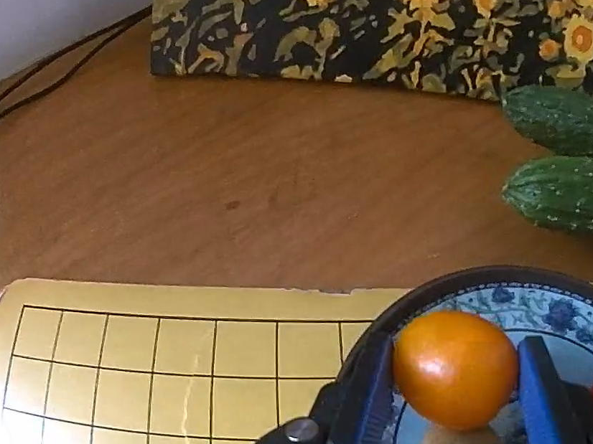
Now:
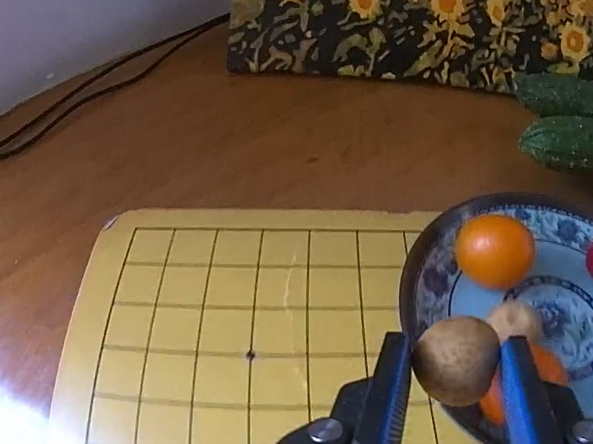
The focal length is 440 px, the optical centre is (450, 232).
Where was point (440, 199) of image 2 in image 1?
[390, 268]
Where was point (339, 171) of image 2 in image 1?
[264, 222]
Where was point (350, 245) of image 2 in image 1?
[267, 344]
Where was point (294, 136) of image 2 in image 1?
[214, 168]
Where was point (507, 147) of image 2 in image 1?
[490, 179]
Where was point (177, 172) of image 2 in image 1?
[75, 222]
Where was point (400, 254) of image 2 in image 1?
[332, 358]
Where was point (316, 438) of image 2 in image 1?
on the gripper
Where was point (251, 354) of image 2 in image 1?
out of view
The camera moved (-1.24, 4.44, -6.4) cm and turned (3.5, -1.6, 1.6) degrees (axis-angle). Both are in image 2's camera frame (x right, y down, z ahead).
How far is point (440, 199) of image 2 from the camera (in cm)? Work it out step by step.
Same point in image 1: (390, 268)
Lens distortion: small
Without the rotation = (390, 268) rotated by (-3.5, 1.6, -1.6) degrees = (404, 297)
Parallax in y = 297 - 199 = 98 px
Pixels from centre = 297 - 232 = 65 px
Depth = (focal length · move down - pixels from centre · move ahead) / parallax = (440 · 4.44 - 65 · (-6.4)) / 98 = (1953.6 - (-416)) / 98 = 2369.6 / 98 = 24.2 cm
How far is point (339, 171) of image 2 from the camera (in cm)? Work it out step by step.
Same point in image 1: (264, 222)
Lens distortion: too large to triangulate
Depth ≈ 24.7 cm
